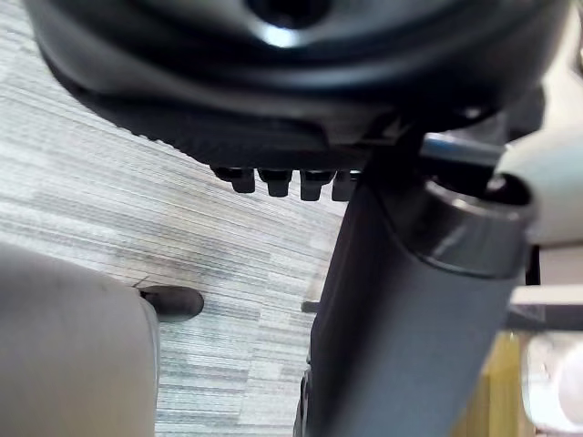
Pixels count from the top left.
Operator: Is the separation between the surface at (332, 422) and the camera under 10 centimeters?
Robot: yep
Operator: Which one is more distant from the lens: the surface at (566, 163) or the surface at (385, 256)?
Robot: the surface at (566, 163)
Operator: Distance, the surface at (95, 232) to the surface at (566, 163)?
Robot: 80.2 centimeters
